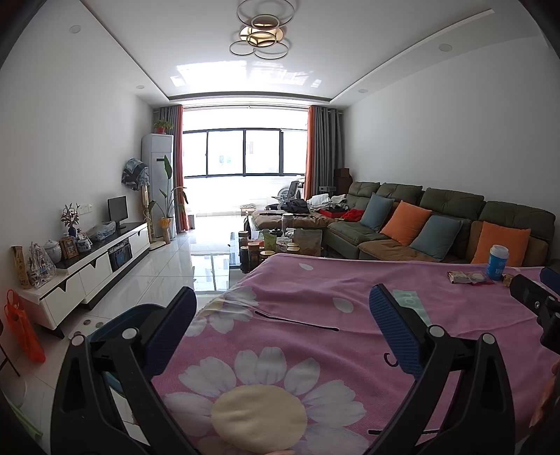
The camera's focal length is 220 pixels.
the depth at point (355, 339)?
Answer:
~232 millimetres
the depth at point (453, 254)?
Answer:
~1201 millimetres
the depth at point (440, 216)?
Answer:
~1358 millimetres
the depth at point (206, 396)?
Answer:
~138 millimetres
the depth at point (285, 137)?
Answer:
~4927 millimetres
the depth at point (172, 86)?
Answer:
~2380 millimetres
